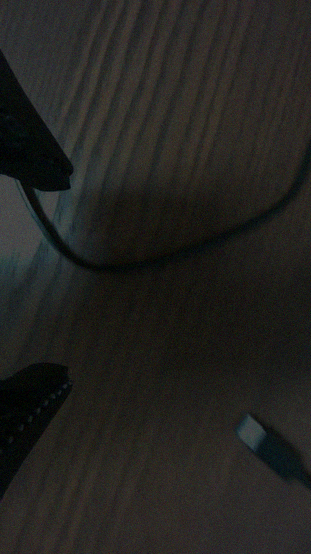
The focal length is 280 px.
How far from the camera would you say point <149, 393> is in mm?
approximately 157 mm
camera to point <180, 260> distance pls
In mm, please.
approximately 152 mm
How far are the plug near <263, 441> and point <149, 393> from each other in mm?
approximately 68 mm
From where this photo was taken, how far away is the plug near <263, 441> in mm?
approximately 154 mm
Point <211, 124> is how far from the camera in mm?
approximately 147 mm
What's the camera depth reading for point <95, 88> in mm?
approximately 145 mm
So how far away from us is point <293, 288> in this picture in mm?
approximately 154 mm
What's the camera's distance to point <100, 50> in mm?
approximately 144 mm
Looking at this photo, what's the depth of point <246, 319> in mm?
approximately 155 mm
